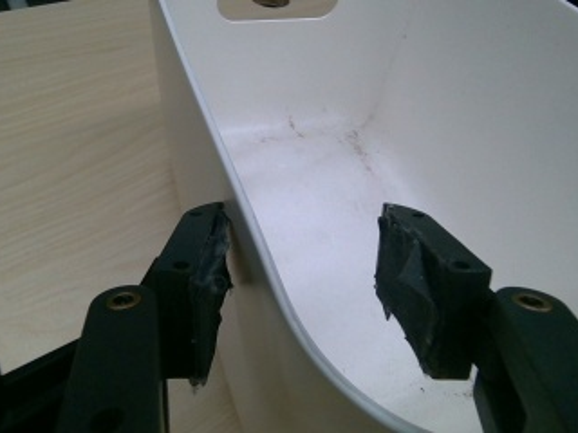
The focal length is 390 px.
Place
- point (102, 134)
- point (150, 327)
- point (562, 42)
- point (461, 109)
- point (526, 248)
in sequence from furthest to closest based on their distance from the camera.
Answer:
point (102, 134) > point (461, 109) > point (526, 248) > point (562, 42) > point (150, 327)

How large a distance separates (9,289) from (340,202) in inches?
8.24

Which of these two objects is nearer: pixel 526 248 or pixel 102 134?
pixel 526 248

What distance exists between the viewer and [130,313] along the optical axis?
0.063 m

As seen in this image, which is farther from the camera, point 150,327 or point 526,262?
point 526,262

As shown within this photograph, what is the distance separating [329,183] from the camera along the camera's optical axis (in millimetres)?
287

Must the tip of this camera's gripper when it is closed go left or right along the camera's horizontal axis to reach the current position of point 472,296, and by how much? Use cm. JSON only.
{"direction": "right", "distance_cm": 2.9}

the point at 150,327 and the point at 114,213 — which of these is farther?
the point at 114,213

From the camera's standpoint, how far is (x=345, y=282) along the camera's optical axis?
242 millimetres

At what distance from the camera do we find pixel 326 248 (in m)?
0.254

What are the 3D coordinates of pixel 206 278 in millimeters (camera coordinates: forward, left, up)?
(78, 17, -12)

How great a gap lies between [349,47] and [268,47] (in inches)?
2.35

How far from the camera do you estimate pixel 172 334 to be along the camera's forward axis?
0.239 feet

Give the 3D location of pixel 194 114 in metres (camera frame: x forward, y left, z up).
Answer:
(0.132, 0.032, 0.035)

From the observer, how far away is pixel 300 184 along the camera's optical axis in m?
0.283

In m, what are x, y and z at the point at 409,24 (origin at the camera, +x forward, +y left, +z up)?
(0.282, -0.085, 0.137)

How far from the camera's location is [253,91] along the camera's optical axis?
0.299 metres

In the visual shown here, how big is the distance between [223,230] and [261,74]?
22.5 cm

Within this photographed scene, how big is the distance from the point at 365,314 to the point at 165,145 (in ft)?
0.637

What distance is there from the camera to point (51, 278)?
0.716 feet

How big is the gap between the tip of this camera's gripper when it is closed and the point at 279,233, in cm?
14.2

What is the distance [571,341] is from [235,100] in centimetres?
27.5

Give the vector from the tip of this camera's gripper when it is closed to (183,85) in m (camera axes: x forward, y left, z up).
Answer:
(0.033, 0.044, 0.057)

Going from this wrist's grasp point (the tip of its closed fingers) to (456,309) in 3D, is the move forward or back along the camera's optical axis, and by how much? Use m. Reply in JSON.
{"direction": "back", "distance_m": 0.041}

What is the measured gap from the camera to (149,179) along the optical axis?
277mm

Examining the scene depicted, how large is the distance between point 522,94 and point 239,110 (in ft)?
0.616

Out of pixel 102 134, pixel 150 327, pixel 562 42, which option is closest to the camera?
pixel 150 327
